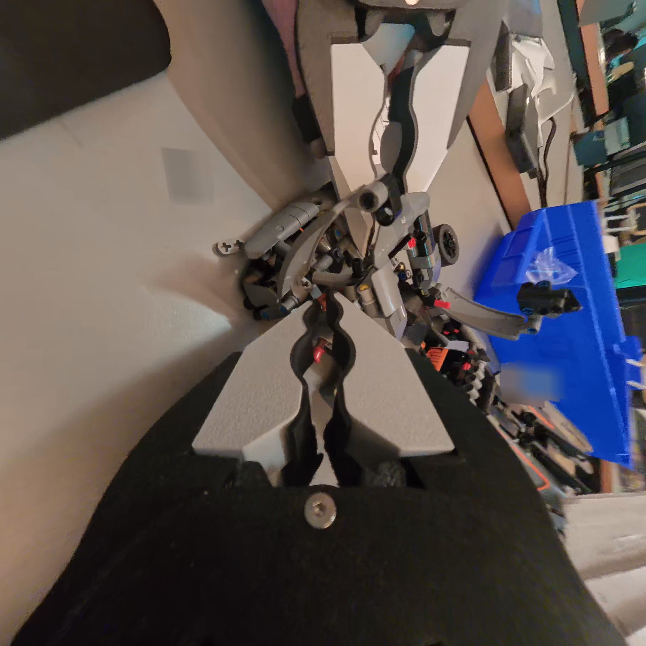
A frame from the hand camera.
If I'm looking through this camera, how far away is the point at (262,175) (centimetres)? Use a full sentence.
=> In this image, the depth of the point at (262,175) is roughly 16.4 cm.
Which one is less deep in the scene, the point at (364,453) or the point at (448,197)? Use a full sentence.
=> Between the point at (448,197) and the point at (364,453), the nearer to the camera turns out to be the point at (364,453).
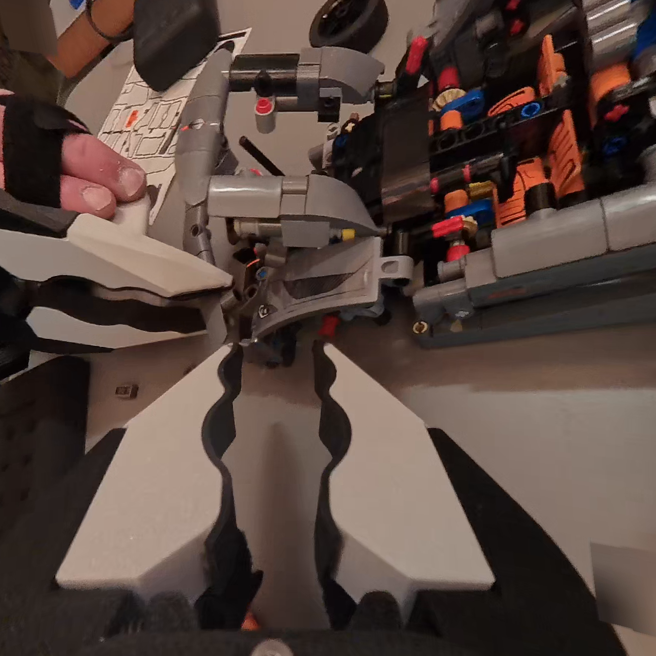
If I'm looking through this camera, how far away is the point at (620,75) (centimetres)? Use a full sentence.
=> In this image, the depth of the point at (620,75) is roughly 12.2 cm.
Which one is less deep in the scene, the point at (65,261) or the point at (396,560)? Use a full sentence.
=> Between the point at (396,560) and the point at (65,261), the nearer to the camera turns out to be the point at (396,560).
